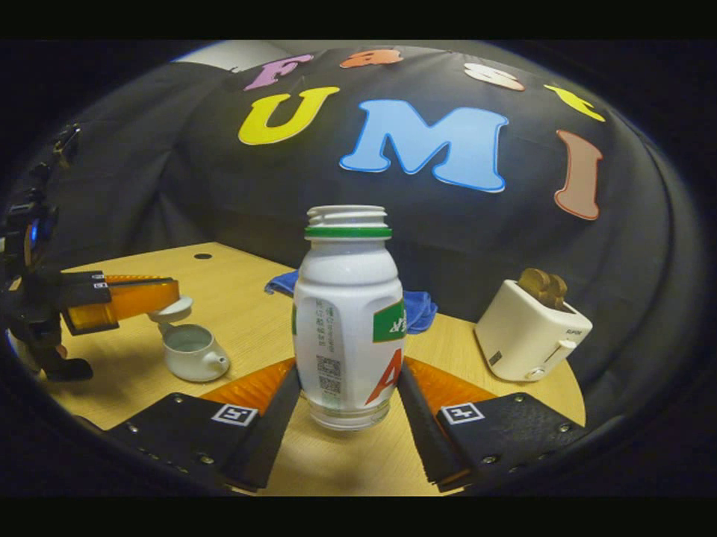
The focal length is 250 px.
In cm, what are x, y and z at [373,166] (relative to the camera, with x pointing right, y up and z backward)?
(3.8, 26.1, -51.0)

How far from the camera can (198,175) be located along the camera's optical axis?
2.274ft

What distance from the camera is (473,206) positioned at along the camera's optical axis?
453mm

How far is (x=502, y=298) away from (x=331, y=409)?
369 millimetres

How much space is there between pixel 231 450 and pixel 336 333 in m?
0.07

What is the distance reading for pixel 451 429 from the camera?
6.0 centimetres

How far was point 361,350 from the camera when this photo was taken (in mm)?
101

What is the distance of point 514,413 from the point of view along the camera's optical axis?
0.06 meters

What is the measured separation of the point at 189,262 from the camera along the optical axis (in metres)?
0.53

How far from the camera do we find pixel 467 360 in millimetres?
325

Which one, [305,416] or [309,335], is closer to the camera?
[309,335]

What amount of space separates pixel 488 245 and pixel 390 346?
443 millimetres

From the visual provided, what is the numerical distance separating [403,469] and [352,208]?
0.744 ft

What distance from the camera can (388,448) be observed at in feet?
0.53

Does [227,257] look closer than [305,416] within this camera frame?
No

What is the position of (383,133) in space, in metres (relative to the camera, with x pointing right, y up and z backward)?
(0.063, 0.354, -0.483)

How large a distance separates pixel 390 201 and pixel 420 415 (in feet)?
1.63

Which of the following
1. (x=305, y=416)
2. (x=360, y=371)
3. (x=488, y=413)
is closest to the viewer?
(x=488, y=413)

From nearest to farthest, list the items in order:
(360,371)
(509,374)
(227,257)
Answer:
(360,371) < (509,374) < (227,257)

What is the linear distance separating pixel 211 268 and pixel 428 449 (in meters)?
0.59

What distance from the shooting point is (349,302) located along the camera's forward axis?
0.313 ft

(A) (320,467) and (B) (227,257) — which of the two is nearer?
(A) (320,467)

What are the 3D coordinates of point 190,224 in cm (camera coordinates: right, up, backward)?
(-61.4, 20.3, -74.3)
